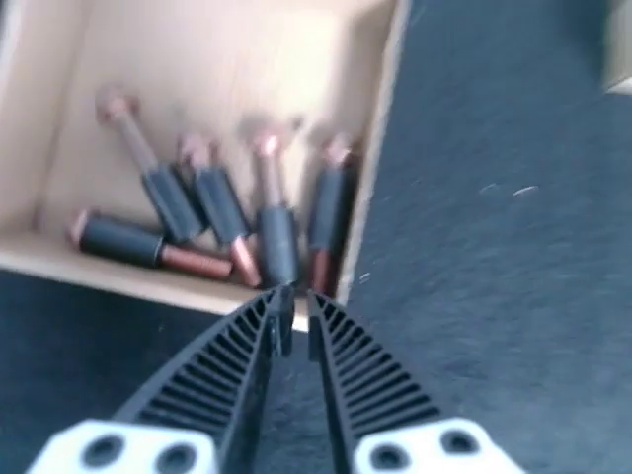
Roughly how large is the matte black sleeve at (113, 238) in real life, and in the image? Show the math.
Actual size ≈ 3.5 cm
Opposite edges: (84, 231), (160, 251)
Size in the image = √((160 − 84)² + (251 − 231)²) = 79 px
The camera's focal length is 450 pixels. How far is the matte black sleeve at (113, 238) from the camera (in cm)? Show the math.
Distance from the camera = focal length × actual size ÷ size in the image = 450 × 3.5 ÷ 79 = 19.9 cm
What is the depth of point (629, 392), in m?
0.215
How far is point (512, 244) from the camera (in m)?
0.217
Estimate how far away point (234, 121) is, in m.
0.215
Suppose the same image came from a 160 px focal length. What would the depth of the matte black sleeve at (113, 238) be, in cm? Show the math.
Distance from the camera = focal length × actual size ÷ size in the image = 160 × 3.5 ÷ 79 = 7.1 cm
